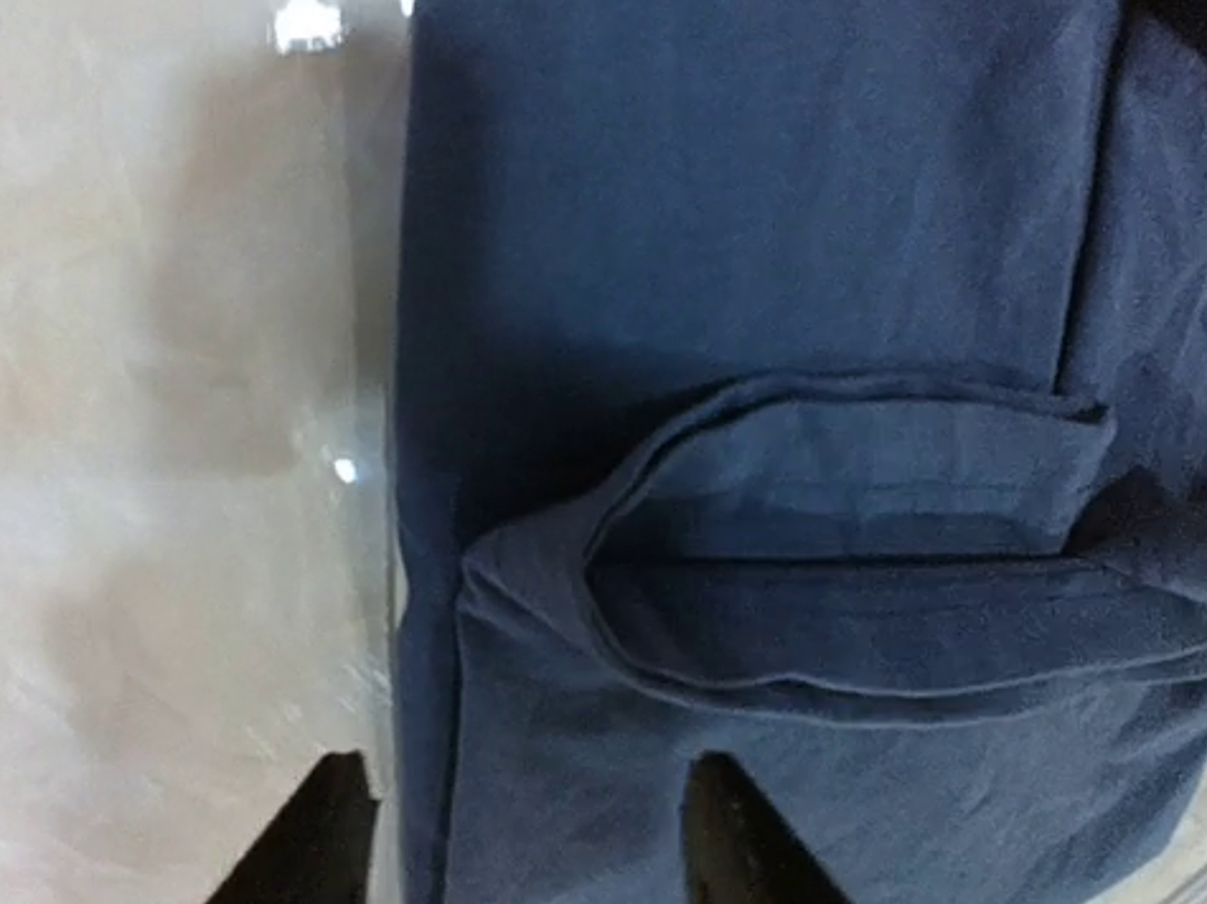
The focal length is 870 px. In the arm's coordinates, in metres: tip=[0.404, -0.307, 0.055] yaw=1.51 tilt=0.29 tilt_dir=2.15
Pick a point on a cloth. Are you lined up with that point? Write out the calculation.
Cloth: pixel (877, 128)
Going straight down, the gripper lands at: (468, 621)
Offset right in the image ~ 0.068 m
Offset up in the image ~ 0.076 m
Image right, in the arm's axes = (cos(yaw), sin(yaw)) = (cos(1.51), sin(1.51)) = (0.061, 0.998)
Image up, in the arm's axes = (-sin(yaw), cos(yaw)) = (-0.998, 0.061)
Move = offset right * image right + offset up * image up = 0.068 * (0.061, 0.998) + 0.076 * (-0.998, 0.061) = (-0.072, 0.073) m
New position = tip + move = (0.404, -0.307) + (-0.072, 0.073) = (0.332, -0.234) m
Distance to move = sqrt((-0.072)**2 + 0.073**2) = 0.103 m
Lined up (within 0.02 m)? 0.103 >= 0.02, so no
